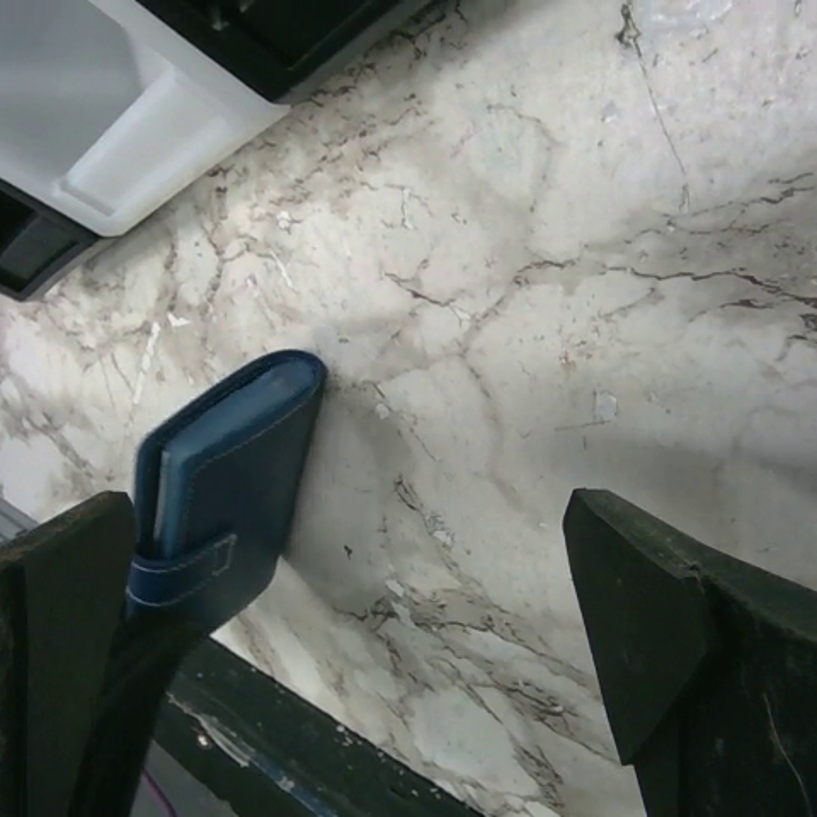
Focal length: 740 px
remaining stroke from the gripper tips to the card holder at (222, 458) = 51 mm
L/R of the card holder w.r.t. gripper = left
